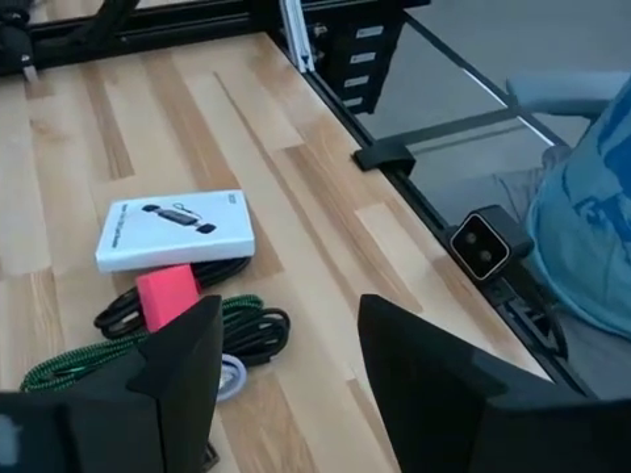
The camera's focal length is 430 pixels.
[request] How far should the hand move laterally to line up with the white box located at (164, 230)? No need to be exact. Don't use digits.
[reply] three inches to the left
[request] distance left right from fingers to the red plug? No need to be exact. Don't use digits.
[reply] three inches to the left
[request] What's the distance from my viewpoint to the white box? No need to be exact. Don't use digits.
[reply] thirteen inches
